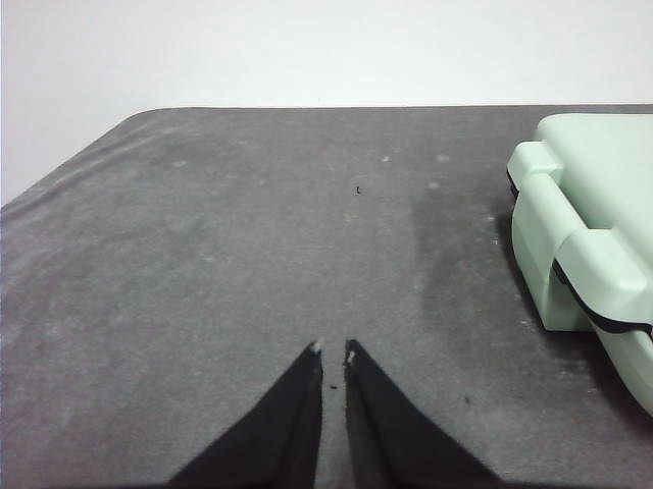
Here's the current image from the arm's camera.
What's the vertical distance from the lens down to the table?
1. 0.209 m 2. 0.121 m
1
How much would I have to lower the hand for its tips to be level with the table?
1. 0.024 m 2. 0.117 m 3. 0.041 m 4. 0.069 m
2
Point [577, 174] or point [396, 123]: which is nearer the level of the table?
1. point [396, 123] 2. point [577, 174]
1
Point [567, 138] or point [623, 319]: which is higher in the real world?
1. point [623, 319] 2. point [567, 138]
2
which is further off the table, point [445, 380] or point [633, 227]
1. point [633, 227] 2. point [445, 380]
1
